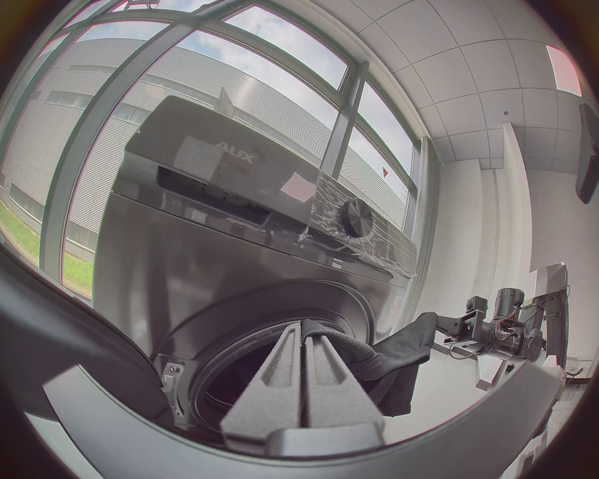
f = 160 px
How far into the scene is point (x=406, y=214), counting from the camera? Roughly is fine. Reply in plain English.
From the lens, point (x=406, y=214) is about 189 cm away.
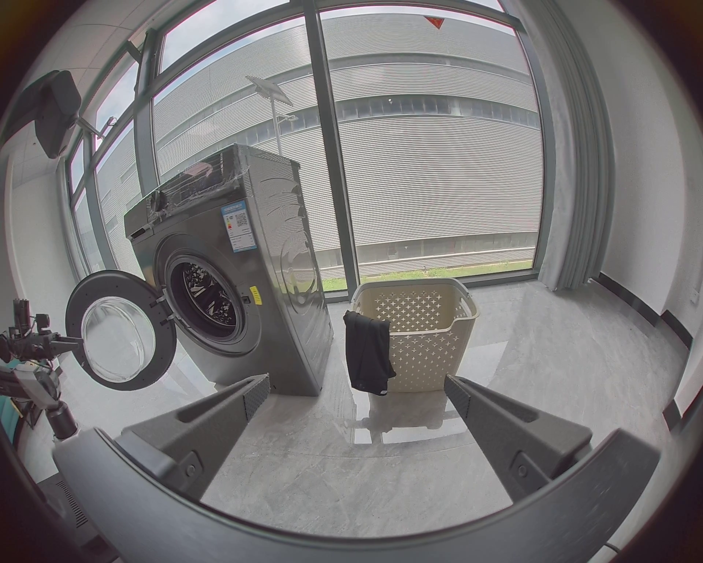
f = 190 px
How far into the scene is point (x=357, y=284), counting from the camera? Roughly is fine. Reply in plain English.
From the lens, point (x=357, y=284) is about 117 cm away.
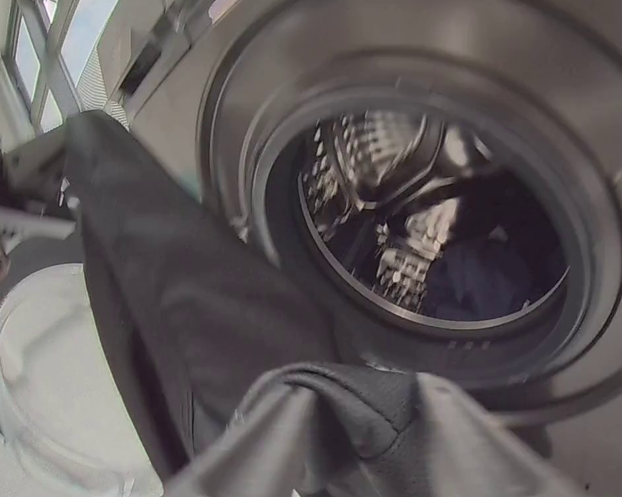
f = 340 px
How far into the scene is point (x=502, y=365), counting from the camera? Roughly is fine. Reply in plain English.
From the lens, point (x=502, y=365) is about 29 cm away.
